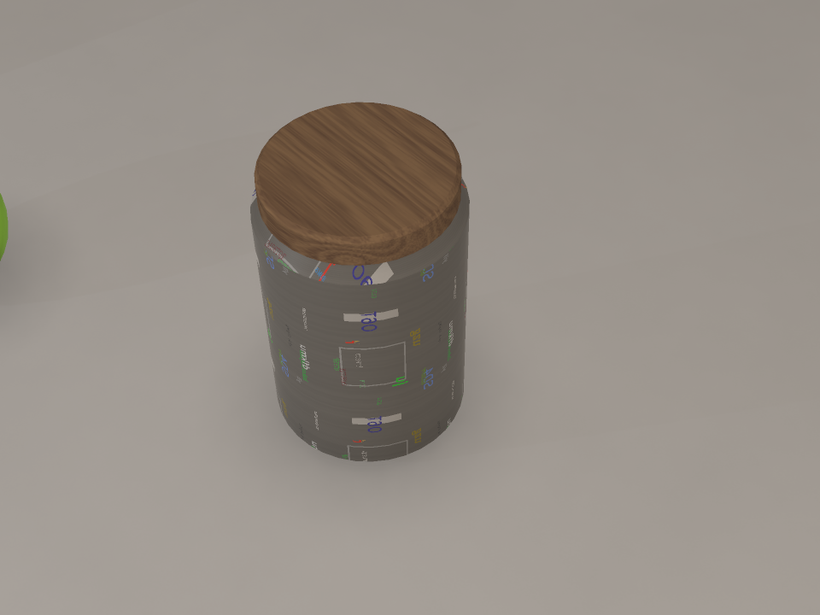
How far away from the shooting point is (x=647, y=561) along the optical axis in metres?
0.527

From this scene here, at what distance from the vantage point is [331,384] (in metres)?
0.516

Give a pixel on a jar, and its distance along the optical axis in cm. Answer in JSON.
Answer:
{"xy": [364, 277], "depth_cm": 46.8}

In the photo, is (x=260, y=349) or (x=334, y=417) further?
(x=260, y=349)

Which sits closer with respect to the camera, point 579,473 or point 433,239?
point 433,239

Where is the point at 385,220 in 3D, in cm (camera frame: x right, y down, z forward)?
(-0.9, -3.1, 46.2)

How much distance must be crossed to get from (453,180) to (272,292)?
8.5 cm

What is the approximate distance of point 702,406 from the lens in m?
0.579

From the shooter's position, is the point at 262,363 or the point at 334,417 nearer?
the point at 334,417

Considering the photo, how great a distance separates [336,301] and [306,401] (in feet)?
0.244

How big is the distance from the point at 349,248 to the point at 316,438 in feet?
0.404

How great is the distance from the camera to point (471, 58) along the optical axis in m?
0.748

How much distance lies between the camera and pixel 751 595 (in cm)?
51.6

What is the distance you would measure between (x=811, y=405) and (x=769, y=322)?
51 mm

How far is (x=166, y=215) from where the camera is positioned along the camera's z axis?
2.180ft

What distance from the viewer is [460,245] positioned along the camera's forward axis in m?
0.489

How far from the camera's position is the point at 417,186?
0.474m

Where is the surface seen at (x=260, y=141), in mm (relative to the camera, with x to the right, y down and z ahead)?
(-82, -92, 702)
